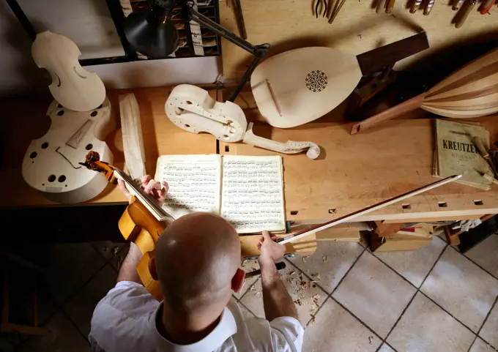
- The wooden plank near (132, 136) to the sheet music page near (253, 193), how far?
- 0.5 metres
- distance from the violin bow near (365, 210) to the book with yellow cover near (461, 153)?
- 0.5 metres
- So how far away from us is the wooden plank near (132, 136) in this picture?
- 1.7 metres
